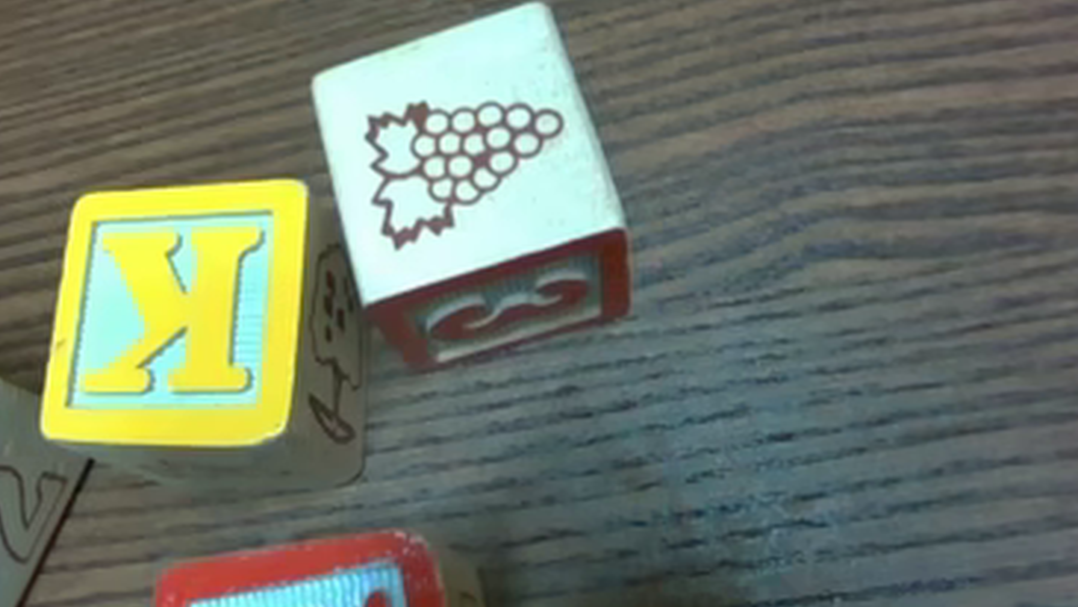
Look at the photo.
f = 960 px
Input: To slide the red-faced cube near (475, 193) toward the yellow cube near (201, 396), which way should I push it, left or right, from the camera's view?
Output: left
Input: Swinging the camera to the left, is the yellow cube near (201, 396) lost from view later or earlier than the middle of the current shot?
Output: later
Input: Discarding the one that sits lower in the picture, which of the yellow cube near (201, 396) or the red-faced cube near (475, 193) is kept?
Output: the red-faced cube
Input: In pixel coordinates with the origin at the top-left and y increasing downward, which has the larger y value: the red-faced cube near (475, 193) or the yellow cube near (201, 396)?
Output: the yellow cube
